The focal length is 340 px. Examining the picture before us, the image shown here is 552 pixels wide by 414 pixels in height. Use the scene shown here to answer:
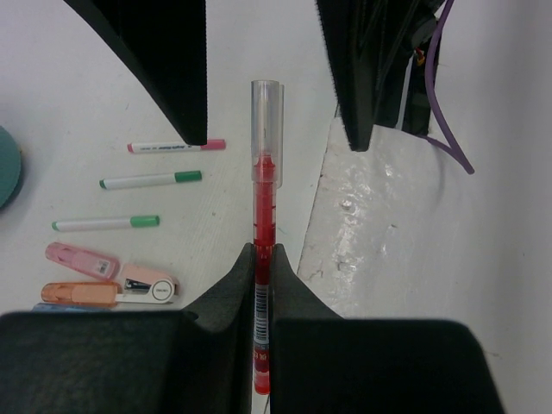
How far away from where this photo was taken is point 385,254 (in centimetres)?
38.9

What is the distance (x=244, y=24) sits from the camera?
0.490m

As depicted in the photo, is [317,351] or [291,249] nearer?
[317,351]

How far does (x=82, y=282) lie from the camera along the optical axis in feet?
1.221

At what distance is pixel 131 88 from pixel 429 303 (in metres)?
0.465

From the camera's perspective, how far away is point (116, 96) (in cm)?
45.1

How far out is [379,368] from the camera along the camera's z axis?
31 mm

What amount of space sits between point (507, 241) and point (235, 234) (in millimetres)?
325

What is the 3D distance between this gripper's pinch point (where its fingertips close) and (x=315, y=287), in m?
0.241

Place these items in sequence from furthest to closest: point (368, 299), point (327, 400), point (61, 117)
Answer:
point (61, 117), point (368, 299), point (327, 400)

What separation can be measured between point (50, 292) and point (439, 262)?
43.8 centimetres

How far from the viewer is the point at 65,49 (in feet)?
1.549

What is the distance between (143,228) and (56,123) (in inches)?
7.62

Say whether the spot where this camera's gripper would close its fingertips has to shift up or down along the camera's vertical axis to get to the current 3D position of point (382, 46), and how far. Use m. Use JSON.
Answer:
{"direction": "up", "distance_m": 0.083}

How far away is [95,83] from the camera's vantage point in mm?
456

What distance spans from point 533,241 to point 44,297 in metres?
0.565

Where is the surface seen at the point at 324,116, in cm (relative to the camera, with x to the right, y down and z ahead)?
(5.8, -12.5, 44.8)

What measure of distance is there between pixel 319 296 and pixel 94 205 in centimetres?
28.9

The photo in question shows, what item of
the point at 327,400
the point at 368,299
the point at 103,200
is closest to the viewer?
the point at 327,400

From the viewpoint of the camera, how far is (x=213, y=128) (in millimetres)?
439

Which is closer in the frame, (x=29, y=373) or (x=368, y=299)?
(x=29, y=373)

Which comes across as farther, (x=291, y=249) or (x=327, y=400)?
(x=291, y=249)

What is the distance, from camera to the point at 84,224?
1.291ft

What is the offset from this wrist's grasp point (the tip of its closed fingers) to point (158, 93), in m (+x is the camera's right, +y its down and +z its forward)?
(-0.049, -0.078, 0.007)

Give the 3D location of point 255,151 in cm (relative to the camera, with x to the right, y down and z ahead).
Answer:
(-1.0, -2.4, 13.6)

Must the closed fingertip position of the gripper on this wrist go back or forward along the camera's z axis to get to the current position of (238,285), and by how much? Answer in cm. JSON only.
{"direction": "back", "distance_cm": 5.2}

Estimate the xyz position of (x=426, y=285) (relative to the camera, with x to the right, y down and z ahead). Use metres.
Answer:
(0.165, 0.086, 0.380)
